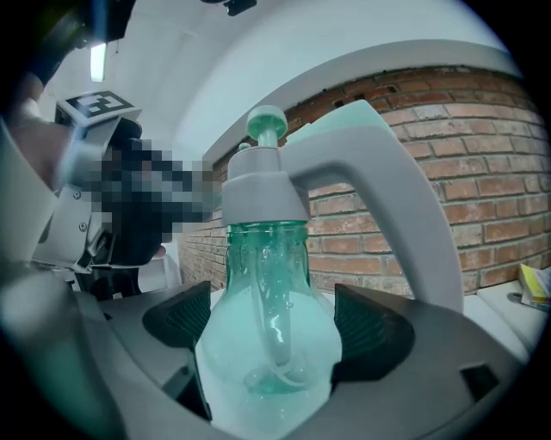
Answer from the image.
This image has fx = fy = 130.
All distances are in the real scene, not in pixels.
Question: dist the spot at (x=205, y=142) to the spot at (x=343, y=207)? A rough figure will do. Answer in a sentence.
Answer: The distance of the spot at (x=205, y=142) from the spot at (x=343, y=207) is about 82cm.

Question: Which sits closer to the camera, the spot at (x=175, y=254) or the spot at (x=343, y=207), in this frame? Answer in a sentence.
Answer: Of the spot at (x=175, y=254) and the spot at (x=343, y=207), the one in front from the camera's view is the spot at (x=343, y=207).

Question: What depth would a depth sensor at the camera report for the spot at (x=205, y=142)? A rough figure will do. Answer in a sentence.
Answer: The distance from the camera to the spot at (x=205, y=142) is 66cm.

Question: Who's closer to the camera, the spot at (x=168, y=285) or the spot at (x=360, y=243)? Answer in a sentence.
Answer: In the comparison between the spot at (x=168, y=285) and the spot at (x=360, y=243), the closer to the camera is the spot at (x=360, y=243).

